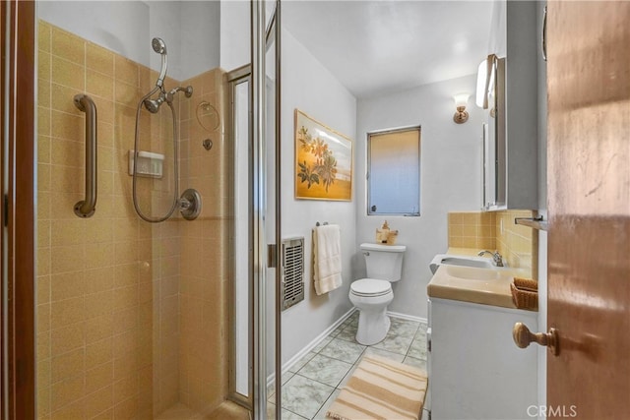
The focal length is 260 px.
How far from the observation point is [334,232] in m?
2.45

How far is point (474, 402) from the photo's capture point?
1.14 m

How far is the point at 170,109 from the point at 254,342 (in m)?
1.18

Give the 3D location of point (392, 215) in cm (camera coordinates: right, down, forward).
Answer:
(87, 7, 296)

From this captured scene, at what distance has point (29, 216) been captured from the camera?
601 millimetres

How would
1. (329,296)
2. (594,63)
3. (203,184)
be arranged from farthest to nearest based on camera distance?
1. (329,296)
2. (203,184)
3. (594,63)

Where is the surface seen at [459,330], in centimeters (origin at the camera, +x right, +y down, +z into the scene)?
(64, 54, 116)

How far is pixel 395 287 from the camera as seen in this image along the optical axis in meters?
2.90

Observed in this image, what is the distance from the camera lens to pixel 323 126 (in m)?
2.42

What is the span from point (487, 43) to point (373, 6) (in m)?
1.05

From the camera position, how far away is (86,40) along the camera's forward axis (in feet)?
3.63

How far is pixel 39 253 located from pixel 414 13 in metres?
2.32

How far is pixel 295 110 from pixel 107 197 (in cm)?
137

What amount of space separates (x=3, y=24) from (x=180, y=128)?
0.77m

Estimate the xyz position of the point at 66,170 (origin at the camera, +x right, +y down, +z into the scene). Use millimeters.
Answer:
(-984, -156, 1038)

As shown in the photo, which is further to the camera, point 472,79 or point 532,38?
point 472,79

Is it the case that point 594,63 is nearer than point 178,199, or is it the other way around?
point 594,63

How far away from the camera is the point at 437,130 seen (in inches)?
108

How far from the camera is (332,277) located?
2.39m

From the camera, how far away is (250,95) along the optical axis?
1.15m

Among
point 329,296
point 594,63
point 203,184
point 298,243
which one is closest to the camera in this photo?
point 594,63

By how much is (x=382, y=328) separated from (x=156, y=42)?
2.58m

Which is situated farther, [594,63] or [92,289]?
[92,289]
